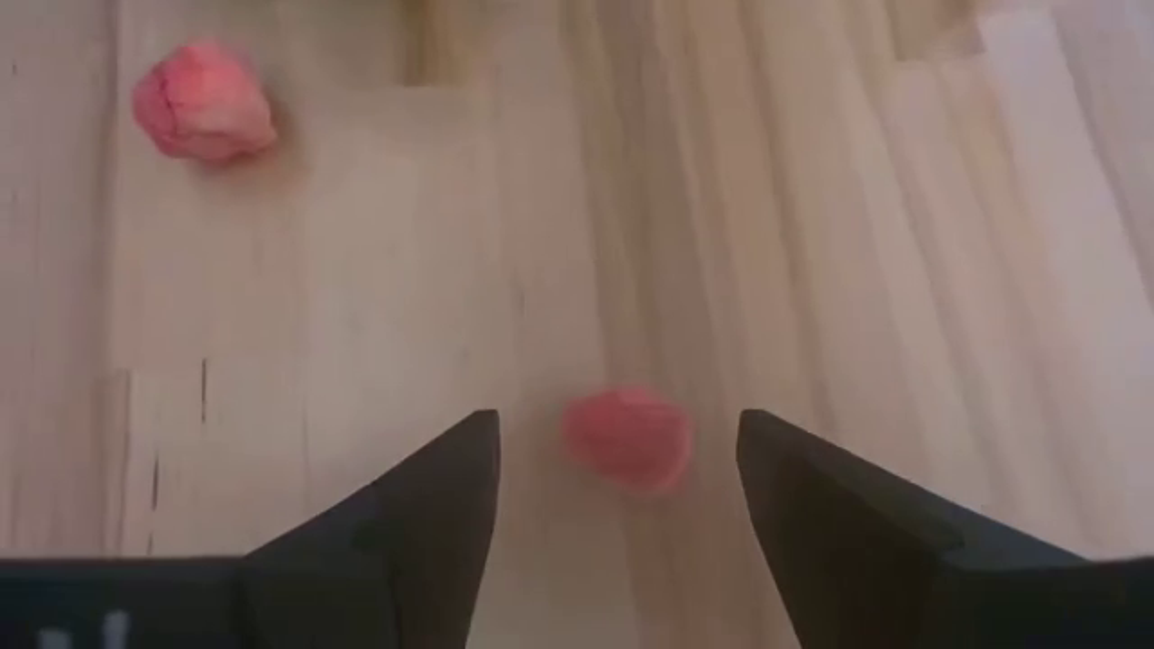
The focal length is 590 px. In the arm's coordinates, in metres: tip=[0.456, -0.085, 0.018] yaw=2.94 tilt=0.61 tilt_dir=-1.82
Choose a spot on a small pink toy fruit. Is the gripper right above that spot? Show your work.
Small pink toy fruit: at (626, 438)
Going straight down, the gripper lands at: (624, 431)
Gap right in the picture ≈ 0.000 m
Gap up in the picture ≈ -0.001 m
Picture right, in the arm's axes = (cos(yaw), sin(yaw)) = (cos(2.94), sin(2.94)) = (-0.980, 0.200)
Picture up, in the arm's axes = (-sin(yaw), cos(yaw)) = (-0.200, -0.980)
Move = gap right × picture right + gap up × picture up = 0.000 × (-0.980, 0.200) + (-0.001) × (-0.200, -0.980) = (0.000, 0.001) m
Goal = tip + move = (0.456, -0.085) + (0.000, 0.001) = (0.456, -0.084) m
Length of the move = √(0.000² + 0.001²) = 0.001 m
Lined up (within 0.02 m)? 0.001 < 0.02, so yes
